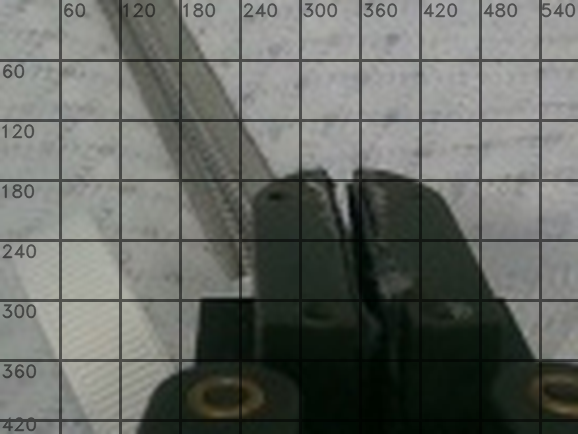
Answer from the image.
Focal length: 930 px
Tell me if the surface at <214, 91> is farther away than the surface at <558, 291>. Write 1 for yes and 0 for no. 1
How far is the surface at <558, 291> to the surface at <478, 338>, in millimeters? I'd say 26 mm.
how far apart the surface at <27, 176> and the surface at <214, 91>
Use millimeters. Estimated: 26 mm.
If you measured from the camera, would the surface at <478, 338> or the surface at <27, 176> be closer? Pretty sure it's the surface at <478, 338>.
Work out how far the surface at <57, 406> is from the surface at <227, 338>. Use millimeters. Estimated: 25 mm.
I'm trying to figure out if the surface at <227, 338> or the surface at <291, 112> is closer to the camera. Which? The surface at <227, 338> is closer.
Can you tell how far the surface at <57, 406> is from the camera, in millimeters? About 97 mm.
